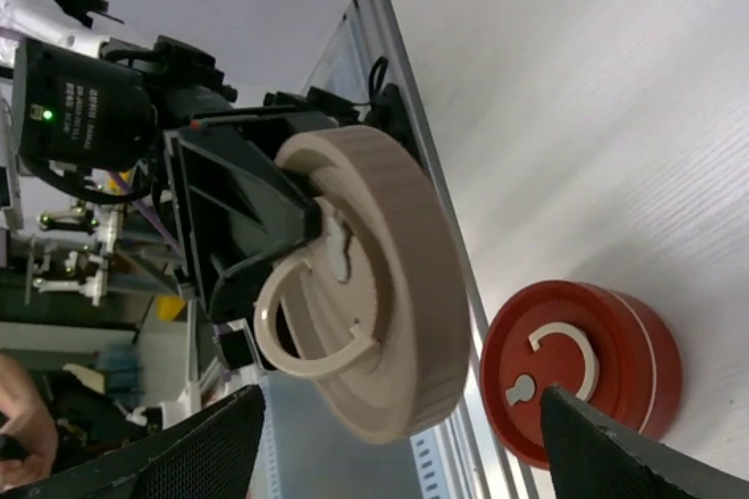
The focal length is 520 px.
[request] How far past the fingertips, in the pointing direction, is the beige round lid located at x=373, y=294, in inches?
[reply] 1.2 in
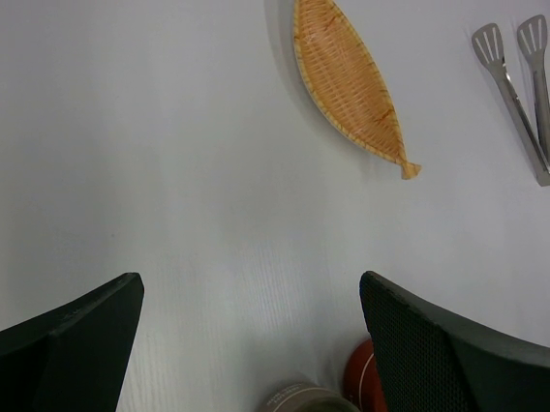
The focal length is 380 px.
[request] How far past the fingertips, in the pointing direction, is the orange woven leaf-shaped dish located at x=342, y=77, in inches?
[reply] 15.0 in
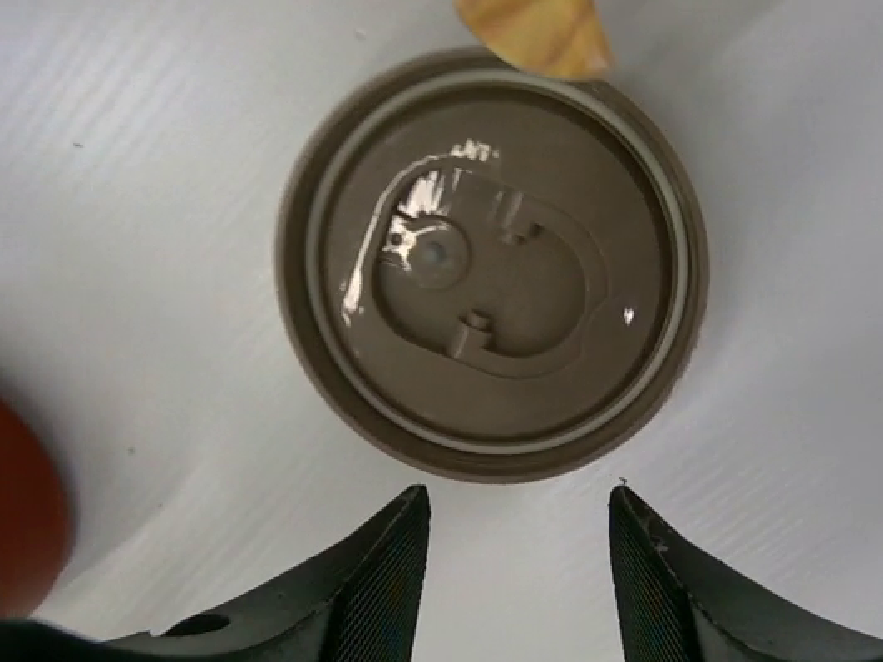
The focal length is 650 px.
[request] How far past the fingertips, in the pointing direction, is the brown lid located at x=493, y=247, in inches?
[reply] 2.6 in
